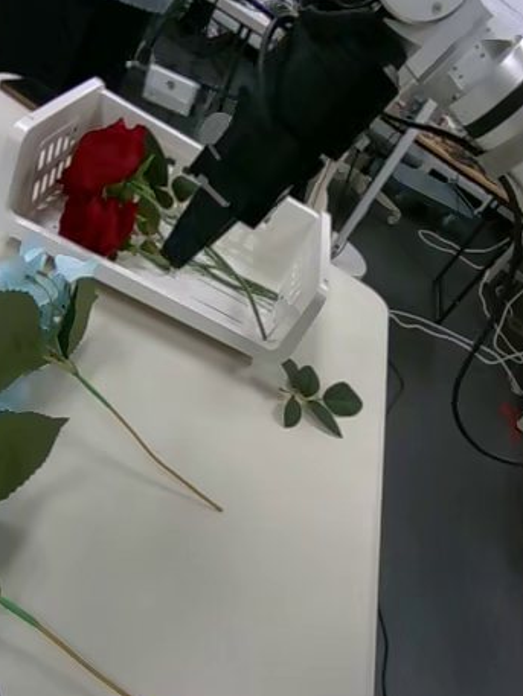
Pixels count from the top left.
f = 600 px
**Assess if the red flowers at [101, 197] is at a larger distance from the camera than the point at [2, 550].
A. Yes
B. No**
A.

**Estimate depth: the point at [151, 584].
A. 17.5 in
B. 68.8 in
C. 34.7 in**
A.

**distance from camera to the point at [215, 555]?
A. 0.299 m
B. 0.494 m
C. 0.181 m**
B.

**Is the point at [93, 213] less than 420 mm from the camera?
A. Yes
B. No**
B.

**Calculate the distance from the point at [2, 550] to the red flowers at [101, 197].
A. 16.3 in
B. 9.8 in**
A.

